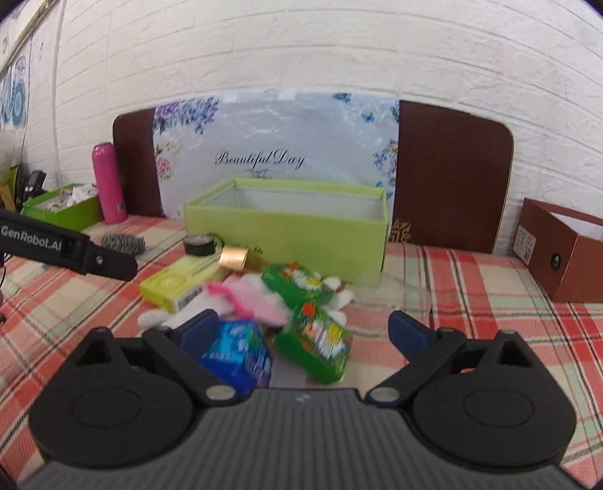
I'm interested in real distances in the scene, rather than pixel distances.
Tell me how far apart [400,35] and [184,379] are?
20.52 inches

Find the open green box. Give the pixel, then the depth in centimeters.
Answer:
[286, 230], 34.6 centimeters

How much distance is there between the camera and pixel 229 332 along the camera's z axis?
0.198 m

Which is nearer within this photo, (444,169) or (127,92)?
(444,169)

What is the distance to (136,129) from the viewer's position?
0.523 m

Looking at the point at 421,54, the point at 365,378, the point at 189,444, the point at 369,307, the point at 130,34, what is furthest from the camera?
the point at 130,34

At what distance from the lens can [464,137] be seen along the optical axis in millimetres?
380

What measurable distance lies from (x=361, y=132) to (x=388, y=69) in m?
0.127

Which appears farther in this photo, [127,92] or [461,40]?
[127,92]

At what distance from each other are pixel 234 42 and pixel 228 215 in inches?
13.82

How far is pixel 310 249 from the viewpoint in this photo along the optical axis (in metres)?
0.349

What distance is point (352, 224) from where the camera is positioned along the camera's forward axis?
319mm

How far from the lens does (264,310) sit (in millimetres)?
263

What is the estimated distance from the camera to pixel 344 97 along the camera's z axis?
408 millimetres

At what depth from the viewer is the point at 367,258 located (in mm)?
334

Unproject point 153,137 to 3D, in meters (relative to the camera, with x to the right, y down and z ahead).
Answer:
(-0.319, -0.228, 0.509)

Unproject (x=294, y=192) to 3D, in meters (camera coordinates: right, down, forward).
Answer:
(-0.012, -0.091, 0.486)

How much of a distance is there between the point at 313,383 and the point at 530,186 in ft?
1.679
